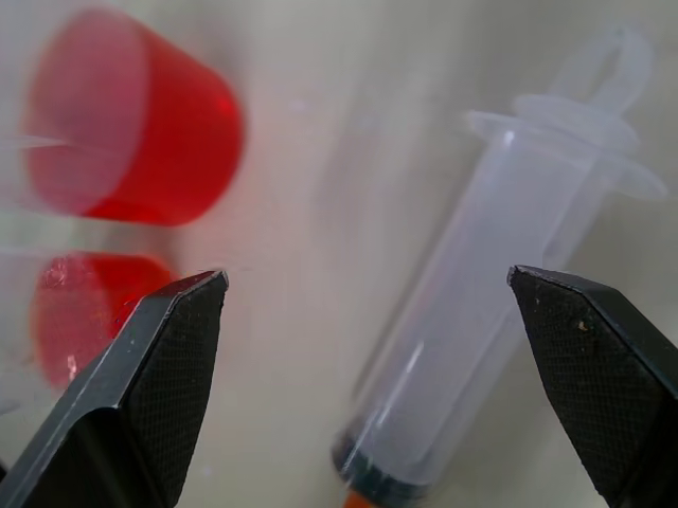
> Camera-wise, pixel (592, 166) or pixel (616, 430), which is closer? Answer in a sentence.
Between pixel (592, 166) and pixel (616, 430), the one more in the foreground is pixel (616, 430).
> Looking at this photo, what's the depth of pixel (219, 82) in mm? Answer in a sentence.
Measured from the camera, pixel (219, 82) is 199 mm away.
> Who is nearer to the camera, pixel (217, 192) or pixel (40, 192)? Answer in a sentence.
Between pixel (217, 192) and pixel (40, 192), the one that comes first in depth is pixel (40, 192).
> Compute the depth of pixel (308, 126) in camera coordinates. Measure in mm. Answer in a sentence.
From the lens, pixel (308, 126) is about 177 mm away.
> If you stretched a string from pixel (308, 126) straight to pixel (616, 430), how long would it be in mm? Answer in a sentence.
The direct distance between pixel (308, 126) and pixel (616, 430) works out to 149 mm.
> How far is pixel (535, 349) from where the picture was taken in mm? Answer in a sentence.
The range from the camera to pixel (535, 349) is 90 mm.
